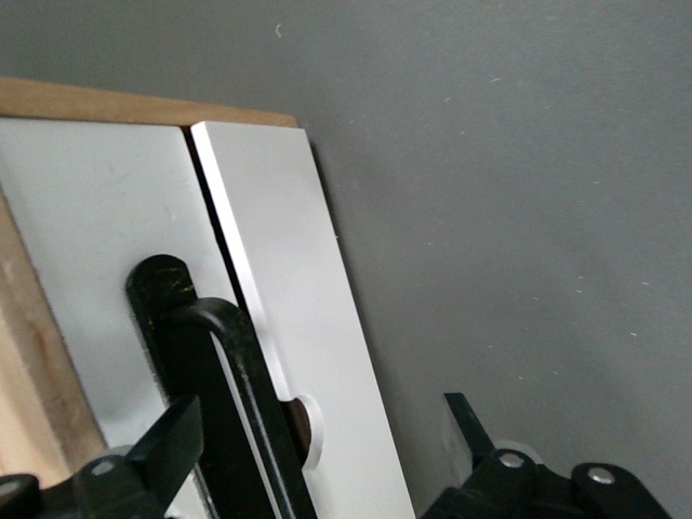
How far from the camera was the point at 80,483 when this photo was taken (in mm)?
101

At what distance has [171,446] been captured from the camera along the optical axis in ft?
0.418

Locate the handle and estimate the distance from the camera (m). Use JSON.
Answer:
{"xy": [222, 389], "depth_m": 0.170}

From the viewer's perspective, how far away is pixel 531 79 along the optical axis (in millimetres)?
238

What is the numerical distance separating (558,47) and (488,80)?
0.039 m

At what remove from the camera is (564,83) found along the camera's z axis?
0.233m

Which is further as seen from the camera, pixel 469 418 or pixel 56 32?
pixel 56 32

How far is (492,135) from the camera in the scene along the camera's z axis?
253mm

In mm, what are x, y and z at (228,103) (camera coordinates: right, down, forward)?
(-90, -120, 311)

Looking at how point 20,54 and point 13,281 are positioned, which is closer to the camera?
point 13,281

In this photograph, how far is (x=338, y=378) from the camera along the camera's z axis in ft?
0.844

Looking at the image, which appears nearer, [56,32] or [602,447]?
[602,447]

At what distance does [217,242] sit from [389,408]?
0.204 metres

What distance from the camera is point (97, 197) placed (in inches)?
5.74

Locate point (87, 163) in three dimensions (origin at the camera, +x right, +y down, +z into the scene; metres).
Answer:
(-0.091, -0.035, 0.144)

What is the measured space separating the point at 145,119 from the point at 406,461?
30.2 cm

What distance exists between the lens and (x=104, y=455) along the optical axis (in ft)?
0.375

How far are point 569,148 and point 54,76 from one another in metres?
0.420
